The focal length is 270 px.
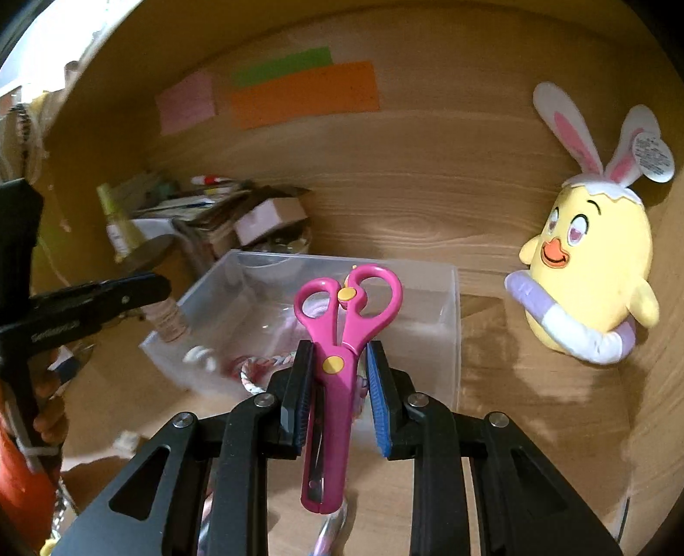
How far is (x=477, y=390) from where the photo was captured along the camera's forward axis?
0.669 ft

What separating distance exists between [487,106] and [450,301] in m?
0.217

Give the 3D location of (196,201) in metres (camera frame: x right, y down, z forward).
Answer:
(-0.187, -0.100, 0.298)

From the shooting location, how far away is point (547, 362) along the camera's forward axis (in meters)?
0.206

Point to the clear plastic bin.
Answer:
[451, 299]

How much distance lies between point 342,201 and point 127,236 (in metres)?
0.314

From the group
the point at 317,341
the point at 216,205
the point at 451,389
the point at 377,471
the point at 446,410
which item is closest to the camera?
the point at 446,410

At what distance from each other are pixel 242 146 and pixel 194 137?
0.345 ft

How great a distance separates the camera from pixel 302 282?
0.300m

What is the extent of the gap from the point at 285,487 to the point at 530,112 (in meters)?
0.427

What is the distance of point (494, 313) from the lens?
0.903 ft

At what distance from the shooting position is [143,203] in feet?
1.193

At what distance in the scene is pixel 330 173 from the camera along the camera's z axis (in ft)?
1.080

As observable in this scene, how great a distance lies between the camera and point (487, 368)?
221 millimetres

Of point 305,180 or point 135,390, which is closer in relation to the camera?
point 135,390

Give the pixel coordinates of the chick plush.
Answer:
(594, 265)

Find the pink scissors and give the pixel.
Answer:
(343, 334)

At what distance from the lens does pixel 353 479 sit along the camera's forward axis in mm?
160

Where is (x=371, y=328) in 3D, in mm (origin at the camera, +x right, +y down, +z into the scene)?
(13, 23, 119)
